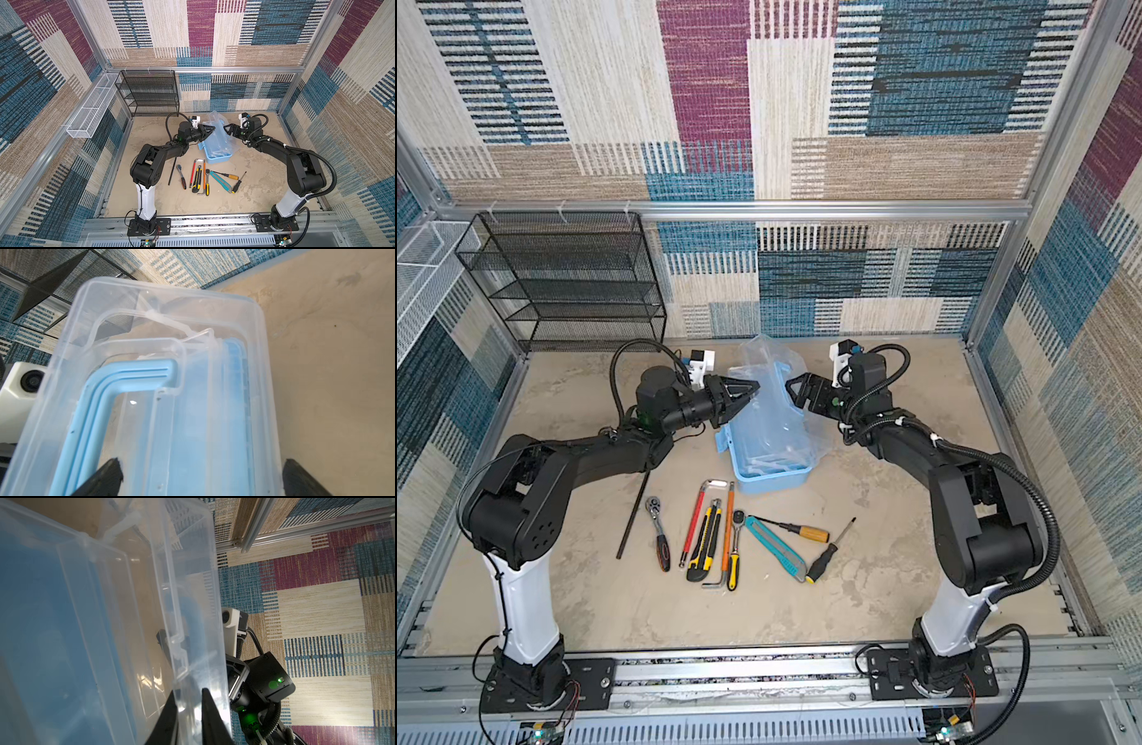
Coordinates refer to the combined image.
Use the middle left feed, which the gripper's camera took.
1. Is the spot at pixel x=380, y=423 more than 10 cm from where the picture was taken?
Yes.
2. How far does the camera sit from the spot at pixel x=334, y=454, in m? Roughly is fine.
Depth: 0.17 m.
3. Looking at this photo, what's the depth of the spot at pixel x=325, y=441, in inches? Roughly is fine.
I'd estimate 7 in.
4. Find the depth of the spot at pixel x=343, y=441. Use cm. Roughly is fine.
About 17 cm from the camera.
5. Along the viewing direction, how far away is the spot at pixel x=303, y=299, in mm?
Approximately 240 mm.
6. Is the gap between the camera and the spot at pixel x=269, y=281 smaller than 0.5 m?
Yes.
